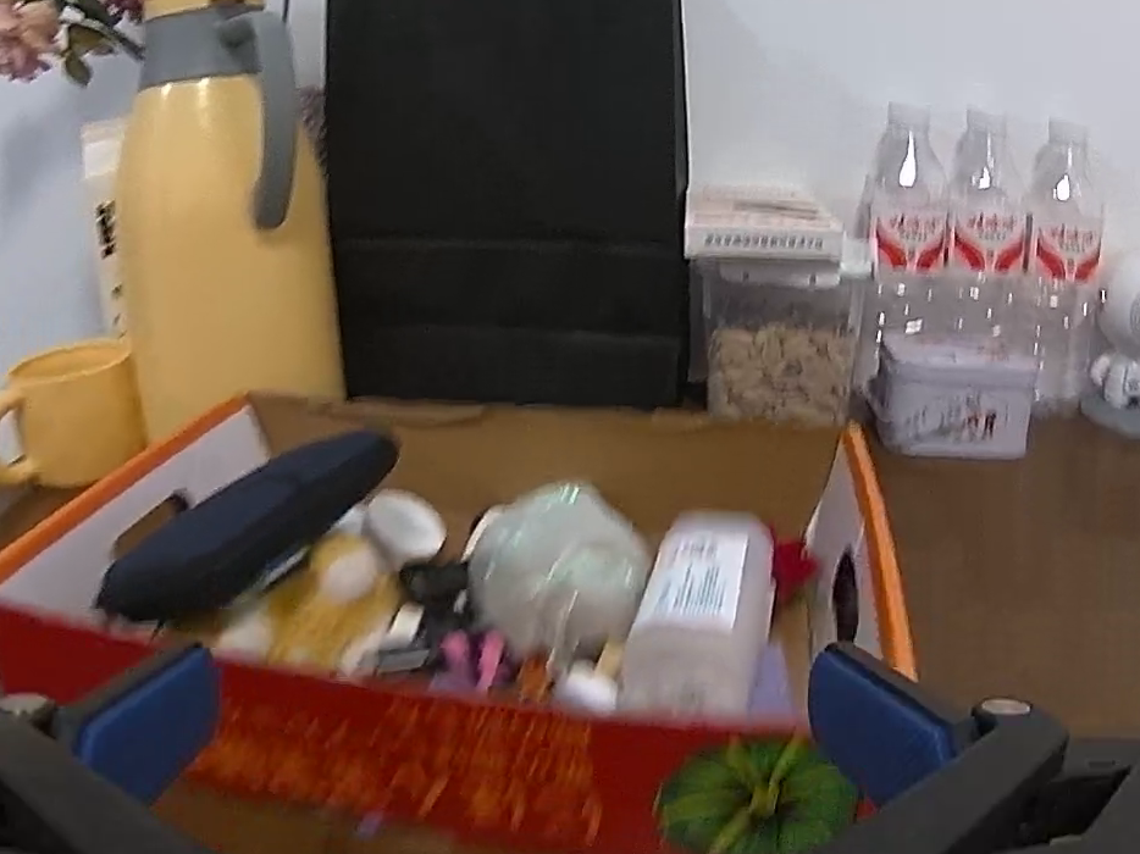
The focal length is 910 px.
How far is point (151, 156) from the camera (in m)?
0.499
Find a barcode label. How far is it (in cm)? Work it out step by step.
Location: (701, 565)
Endpoints: (652, 573), (739, 585)
Size in the image = √((739 − 652)² + (585 − 573)²) = 88 px
True size ≈ 3.0 cm
Distance from the camera = focal length × true size ÷ size in the image = 910 × 3.0 ÷ 88 = 31.0 cm
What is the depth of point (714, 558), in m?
0.312
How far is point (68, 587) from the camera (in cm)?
34.7
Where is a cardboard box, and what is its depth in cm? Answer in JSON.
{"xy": [518, 774], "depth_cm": 25.3}
